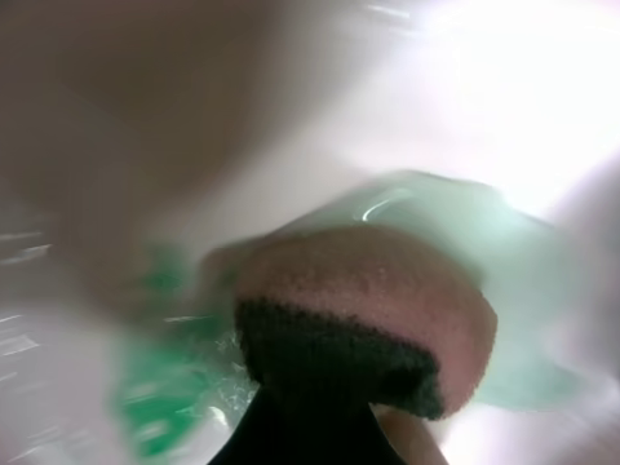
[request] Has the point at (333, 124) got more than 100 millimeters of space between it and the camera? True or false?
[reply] False
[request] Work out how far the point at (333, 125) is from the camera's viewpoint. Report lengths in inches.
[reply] Roughly 2.8 inches
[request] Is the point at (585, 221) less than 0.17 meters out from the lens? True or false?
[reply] True
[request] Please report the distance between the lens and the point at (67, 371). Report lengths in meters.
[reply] Roughly 0.087 meters
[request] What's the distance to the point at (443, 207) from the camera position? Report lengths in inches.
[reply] Roughly 3.1 inches
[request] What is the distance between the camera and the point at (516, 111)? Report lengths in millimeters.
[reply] Roughly 70 millimeters
